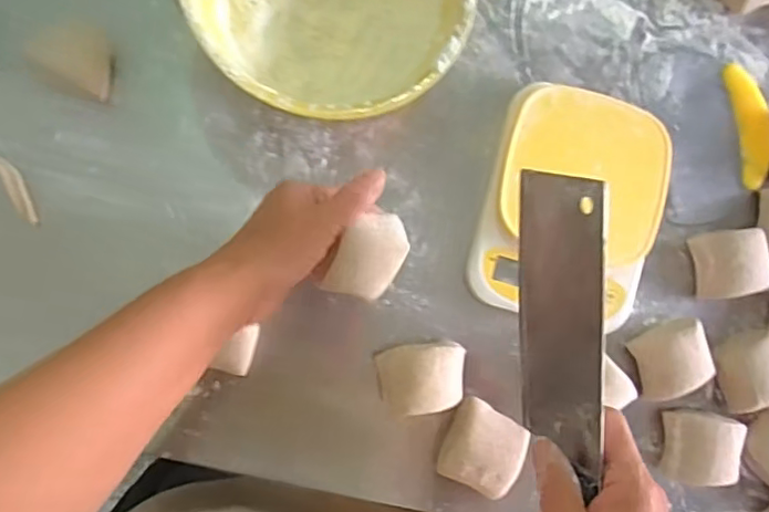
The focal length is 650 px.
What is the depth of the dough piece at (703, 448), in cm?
57.0
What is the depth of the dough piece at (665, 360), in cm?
56.4
